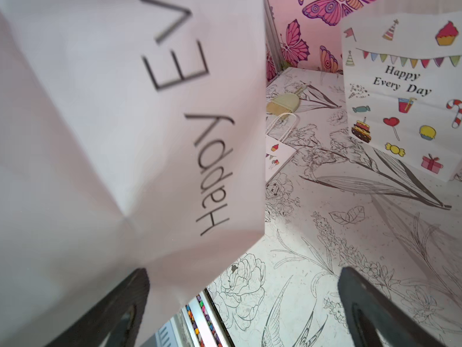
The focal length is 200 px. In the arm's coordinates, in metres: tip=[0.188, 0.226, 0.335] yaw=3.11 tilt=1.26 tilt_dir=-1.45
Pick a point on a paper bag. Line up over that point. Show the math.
Paper bag: pixel (436, 76)
Where the gripper would land: (331, 343)
Error right in the picture ≈ 0.239 m
Error up in the picture ≈ 0.255 m
Picture right, in the arm's axes = (cos(yaw), sin(yaw)) = (cos(3.11), sin(3.11)) = (-1.000, 0.032)
Picture up, in the arm's axes = (-sin(yaw), cos(yaw)) = (-0.032, -1.000)
Move = error right × picture right + error up × picture up = 0.239 × (-1.000, 0.032) + 0.255 × (-0.032, -1.000) = (-0.247, -0.247) m
Goal = tip + move = (0.188, 0.226) + (-0.247, -0.247) = (-0.059, -0.021) m
Distance to move = √((-0.247)² + (-0.247)²) = 0.349 m
Lined up before moving (within 0.02 m)? 0.349 ≥ 0.02, so no
